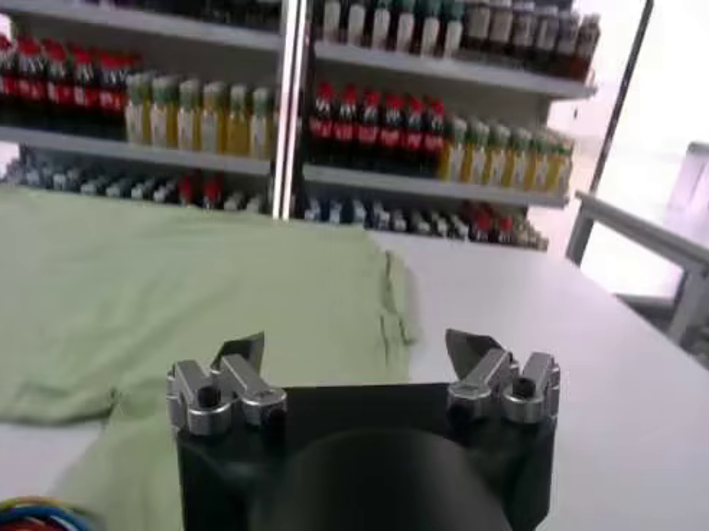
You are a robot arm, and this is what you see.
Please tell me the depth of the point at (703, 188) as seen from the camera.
6.7 feet or so.

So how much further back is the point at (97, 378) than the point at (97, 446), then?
About 0.2 feet further away.

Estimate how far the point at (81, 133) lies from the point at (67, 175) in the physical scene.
Estimated: 0.6 feet.

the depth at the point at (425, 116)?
The depth is 4.7 feet.

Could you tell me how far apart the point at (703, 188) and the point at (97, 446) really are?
roughly 8.1 feet

